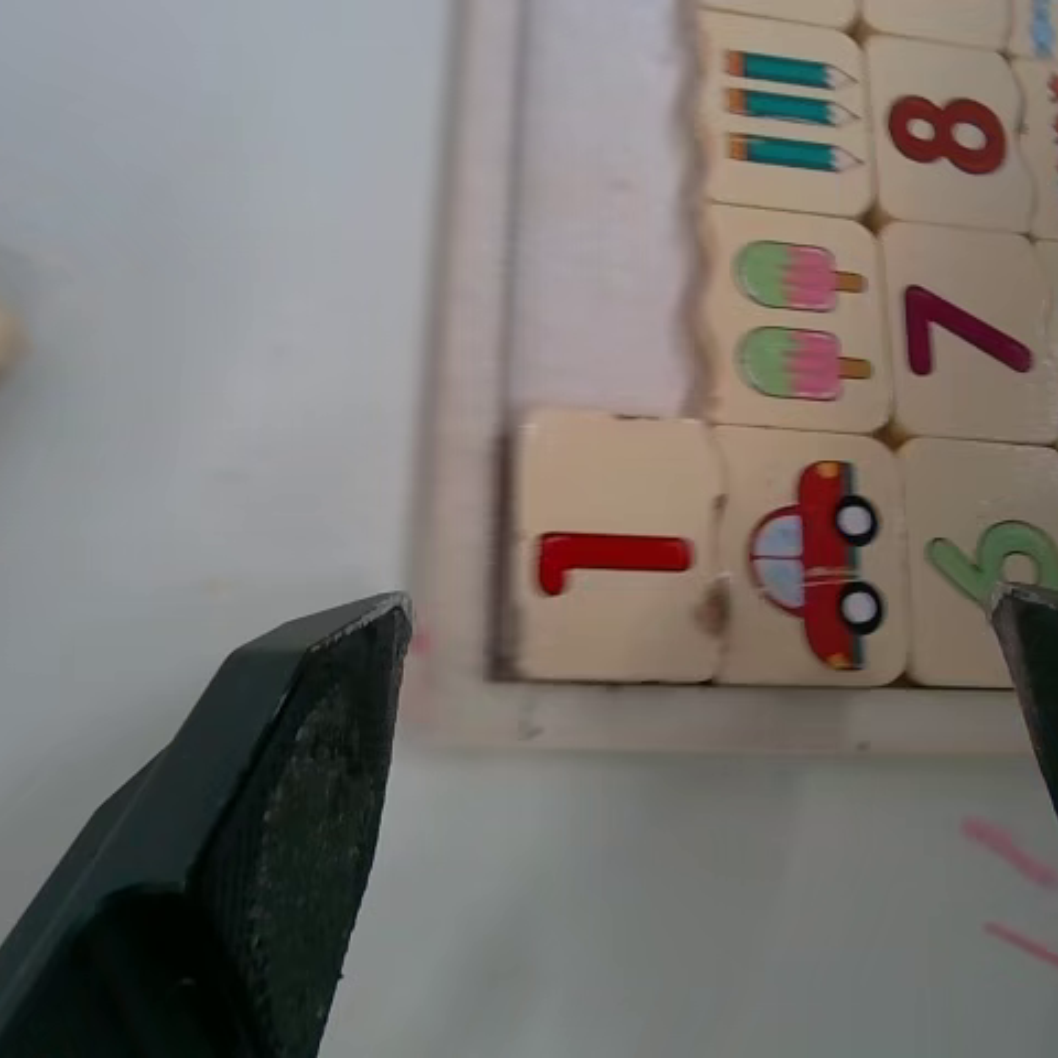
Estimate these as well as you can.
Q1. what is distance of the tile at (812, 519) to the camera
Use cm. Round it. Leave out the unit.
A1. 12

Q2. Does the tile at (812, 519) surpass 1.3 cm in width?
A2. yes

